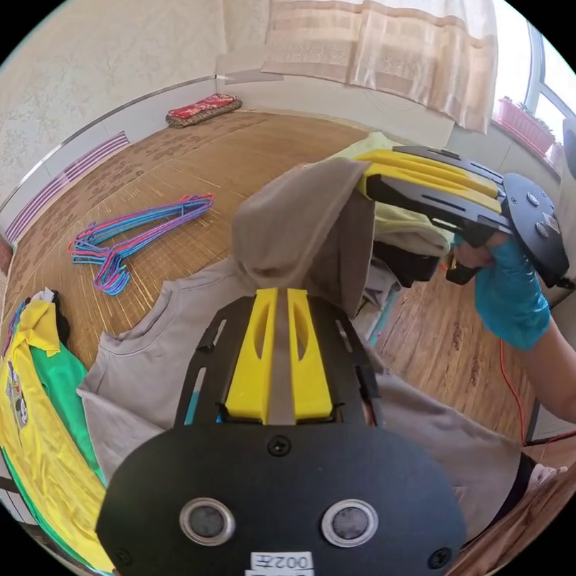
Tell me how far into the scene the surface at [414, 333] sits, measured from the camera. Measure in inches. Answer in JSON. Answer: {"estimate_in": 34.9}
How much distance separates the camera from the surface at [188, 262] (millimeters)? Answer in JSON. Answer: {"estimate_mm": 405}
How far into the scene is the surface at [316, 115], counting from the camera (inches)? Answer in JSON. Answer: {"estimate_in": 41.4}
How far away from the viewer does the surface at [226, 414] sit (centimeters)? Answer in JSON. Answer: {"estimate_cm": 6.2}
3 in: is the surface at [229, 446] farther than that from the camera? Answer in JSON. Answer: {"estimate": false}
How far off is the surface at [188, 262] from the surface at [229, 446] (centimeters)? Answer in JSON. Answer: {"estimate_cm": 42.4}
